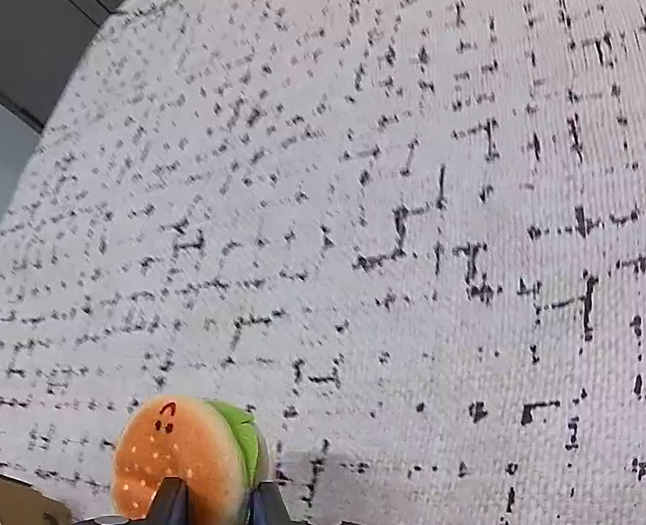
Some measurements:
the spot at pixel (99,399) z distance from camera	32.5cm
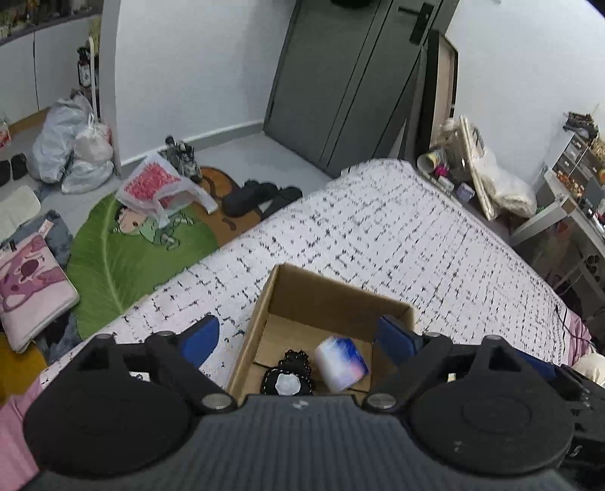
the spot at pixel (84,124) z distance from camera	84.6cm
